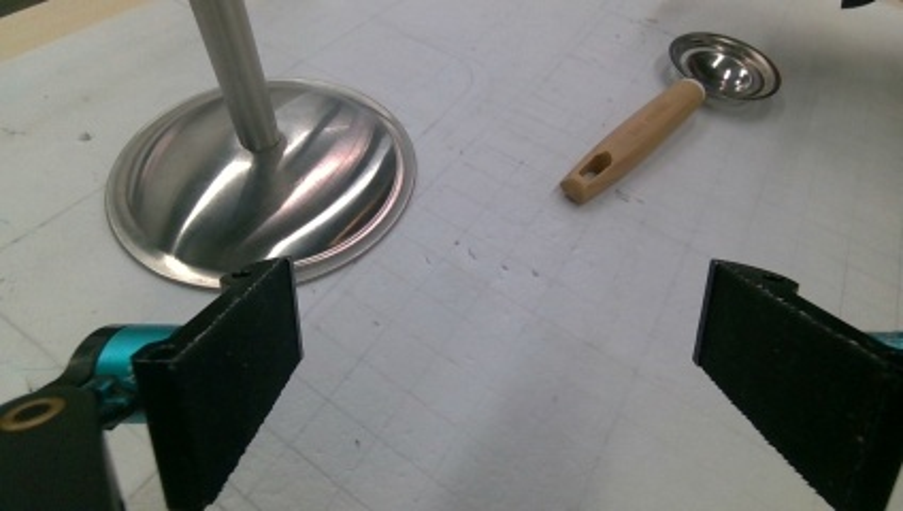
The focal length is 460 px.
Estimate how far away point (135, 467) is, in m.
0.152
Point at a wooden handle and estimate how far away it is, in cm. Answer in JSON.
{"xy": [635, 139], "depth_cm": 24.8}
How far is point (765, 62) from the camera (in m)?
0.317
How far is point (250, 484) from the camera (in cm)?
15.3
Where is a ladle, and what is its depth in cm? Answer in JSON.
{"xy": [729, 71], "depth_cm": 31.0}
